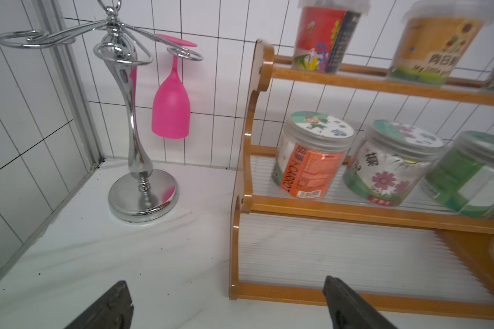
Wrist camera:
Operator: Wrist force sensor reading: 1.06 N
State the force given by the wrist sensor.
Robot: 1.06 N
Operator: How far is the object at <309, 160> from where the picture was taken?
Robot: 0.229 m
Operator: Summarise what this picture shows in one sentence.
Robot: A white worktop against a tiled wall holds a wooden rack of colourful containers and a shiny metal stand with a pink goblet hanging from it.
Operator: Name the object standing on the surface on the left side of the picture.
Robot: It is a shiny metal stand with curved arms at the top.
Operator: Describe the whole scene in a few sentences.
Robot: A white surface sits in a corner with white tiled walls. On the left, a silver stand with looping arms holds an upside-down pink goblet, and on the right, a wooden-framed rack carries colourful labelled containers on two levels. Two dark gripper fingers poke in at the bottom edge.
